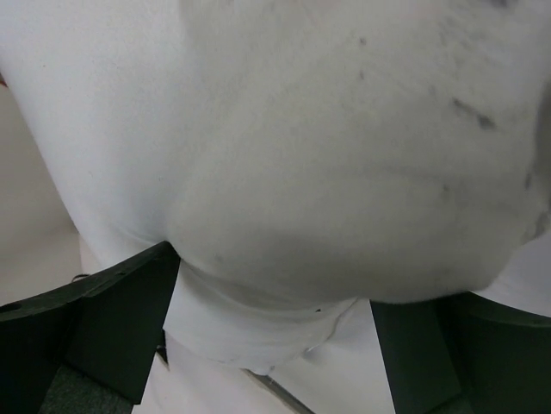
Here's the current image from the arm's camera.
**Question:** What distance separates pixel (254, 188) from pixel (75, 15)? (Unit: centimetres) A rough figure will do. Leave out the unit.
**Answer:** 9

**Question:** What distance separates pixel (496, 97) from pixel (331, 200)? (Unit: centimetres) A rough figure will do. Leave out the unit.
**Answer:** 4

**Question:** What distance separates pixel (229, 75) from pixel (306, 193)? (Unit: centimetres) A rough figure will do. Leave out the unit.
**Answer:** 4

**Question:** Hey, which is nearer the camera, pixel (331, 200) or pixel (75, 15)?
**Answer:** pixel (331, 200)

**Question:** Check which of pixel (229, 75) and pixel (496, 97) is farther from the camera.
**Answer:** pixel (229, 75)

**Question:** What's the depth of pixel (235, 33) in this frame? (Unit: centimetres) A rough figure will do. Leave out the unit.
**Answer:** 9

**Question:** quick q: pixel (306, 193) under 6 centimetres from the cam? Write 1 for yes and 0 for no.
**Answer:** 0

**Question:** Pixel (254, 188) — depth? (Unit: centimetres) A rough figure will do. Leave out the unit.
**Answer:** 10

